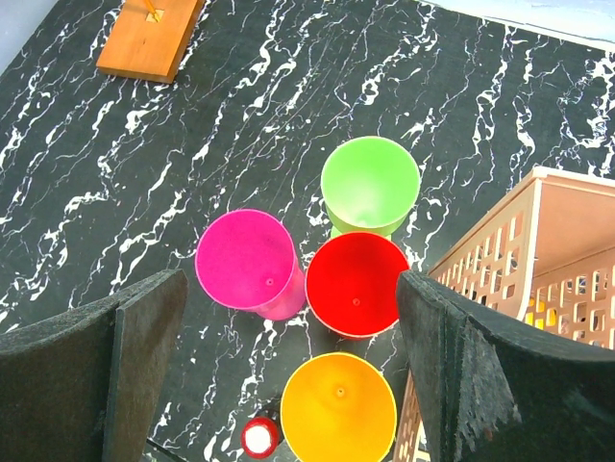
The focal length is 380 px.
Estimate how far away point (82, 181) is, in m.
0.532
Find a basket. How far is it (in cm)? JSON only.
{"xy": [501, 264], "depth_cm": 21.8}
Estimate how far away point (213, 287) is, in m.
0.318
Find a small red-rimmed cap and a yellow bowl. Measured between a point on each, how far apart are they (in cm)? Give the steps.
Small red-rimmed cap: pixel (259, 433), depth ≈ 34.8 cm
Yellow bowl: pixel (338, 413), depth ≈ 35.8 cm
Gap in the image plane ≈ 7.5 cm
Depth gap = 35.8 − 34.8 = 1.0 cm
Total distance = √(gap in the image plane² + depth gap²) = √(7.5² + 1.0²) = 7.6 cm
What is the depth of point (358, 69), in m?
0.544
